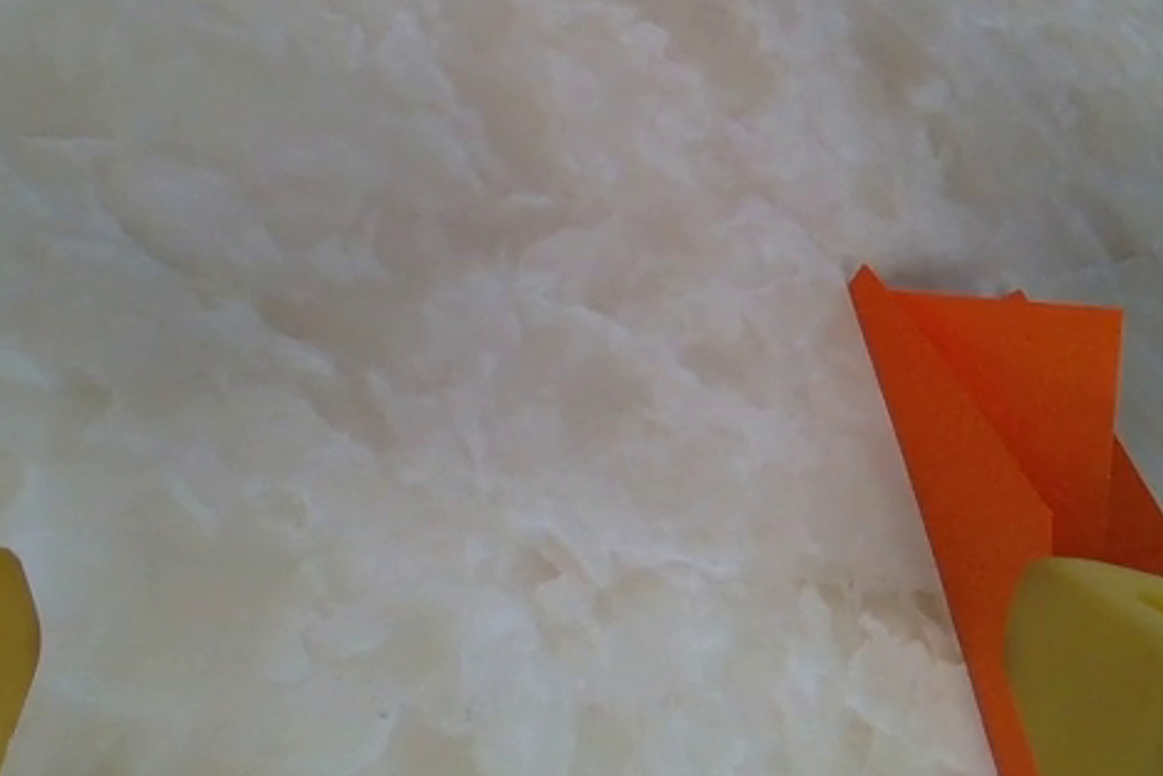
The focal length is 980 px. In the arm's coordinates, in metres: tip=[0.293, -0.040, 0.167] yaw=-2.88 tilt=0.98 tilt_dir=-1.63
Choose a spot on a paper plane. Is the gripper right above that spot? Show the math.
Paper plane: at (1000, 417)
Spot straight below the gripper: (233, 668)
Gap right in the picture ≈ 0.214 m
Gap up in the picture ≈ 0.073 m
Picture right, in the arm's axes = (cos(yaw), sin(yaw)) = (cos(-2.88), sin(-2.88)) = (-0.966, -0.259)
Picture up, in the arm's axes = (-sin(yaw), cos(yaw)) = (0.259, -0.966)
Move = gap right · picture right + gap up · picture up = 0.214 · (-0.966, -0.259) + 0.073 · (0.259, -0.966) = (-0.188, -0.126) m
Target = tip + move = (0.293, -0.040) + (-0.188, -0.126) = (0.105, -0.166) m
Distance to move = √((-0.188)² + (-0.126)²) = 0.226 m
Lined up (within 0.02 m)? 0.226 ≥ 0.02, so no
